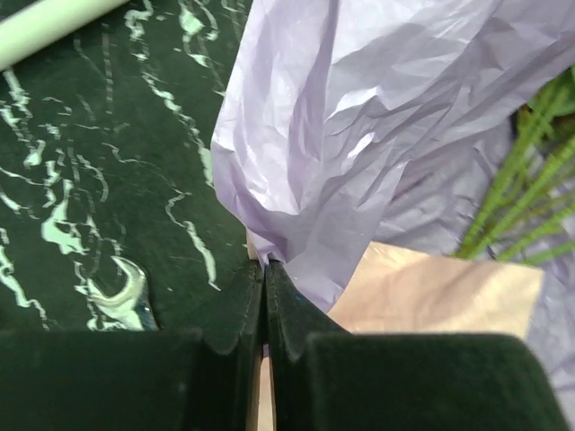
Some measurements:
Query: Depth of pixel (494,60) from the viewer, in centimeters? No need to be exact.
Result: 14 cm
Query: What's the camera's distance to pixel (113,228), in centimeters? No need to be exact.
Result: 29 cm
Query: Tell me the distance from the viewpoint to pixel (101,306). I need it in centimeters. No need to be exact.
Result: 28 cm
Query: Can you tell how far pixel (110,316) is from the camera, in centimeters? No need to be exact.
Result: 28 cm
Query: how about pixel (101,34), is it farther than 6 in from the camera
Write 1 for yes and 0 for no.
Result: 1
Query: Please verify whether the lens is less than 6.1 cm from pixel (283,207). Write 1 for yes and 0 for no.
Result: 0
